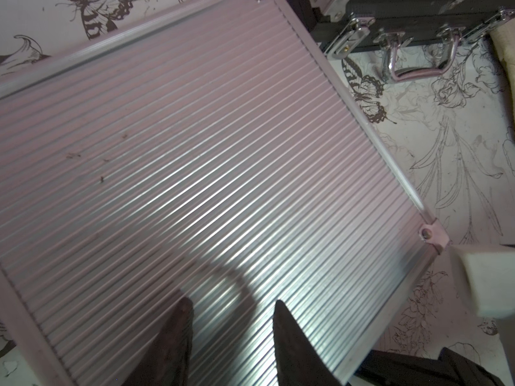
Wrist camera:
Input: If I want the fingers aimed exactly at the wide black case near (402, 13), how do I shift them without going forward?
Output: 6.0 in to the right / 5.2 in up
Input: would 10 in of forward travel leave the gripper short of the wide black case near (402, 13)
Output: No
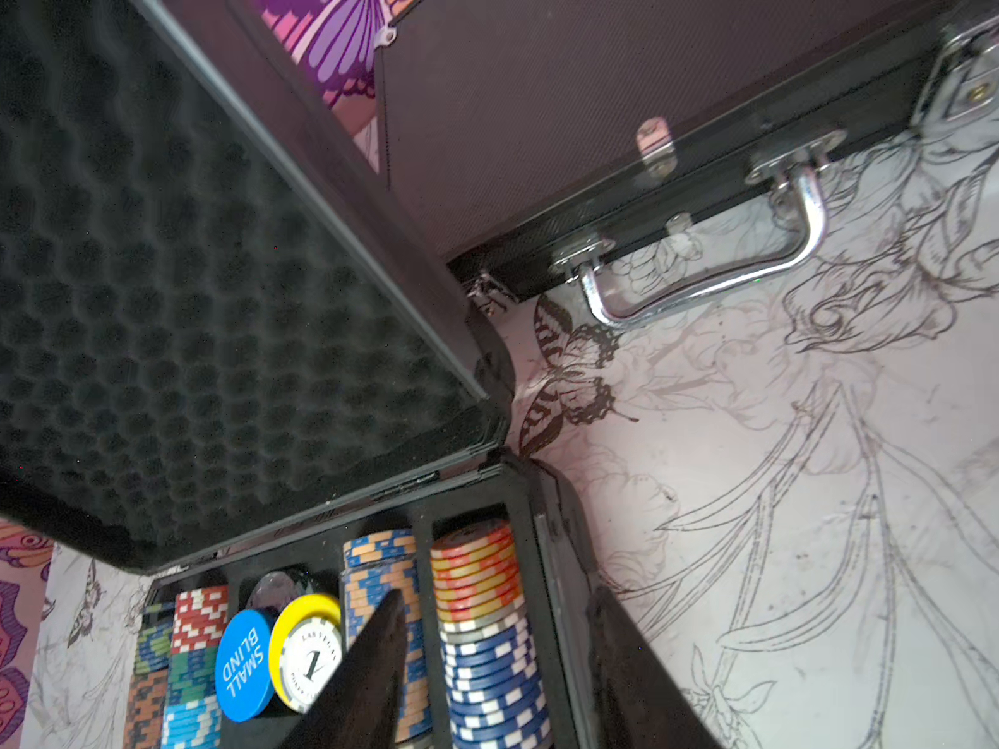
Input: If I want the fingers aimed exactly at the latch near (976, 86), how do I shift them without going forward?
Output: 6.6 in to the right / 4.1 in up
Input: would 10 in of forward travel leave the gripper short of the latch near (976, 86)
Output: No
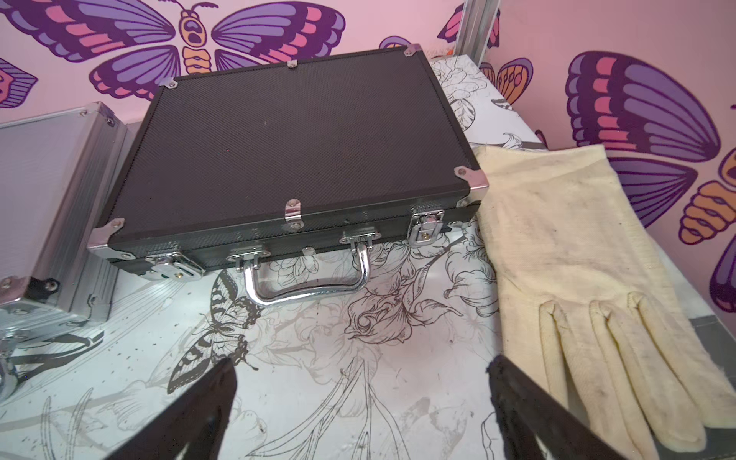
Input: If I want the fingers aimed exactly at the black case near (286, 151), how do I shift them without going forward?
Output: 2.6 in to the left / 1.6 in up
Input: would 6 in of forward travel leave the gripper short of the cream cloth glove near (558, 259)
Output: No
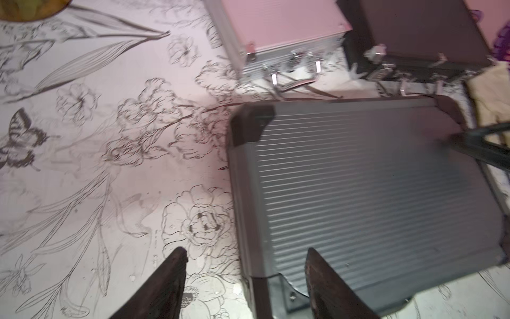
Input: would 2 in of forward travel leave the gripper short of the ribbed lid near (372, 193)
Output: Yes
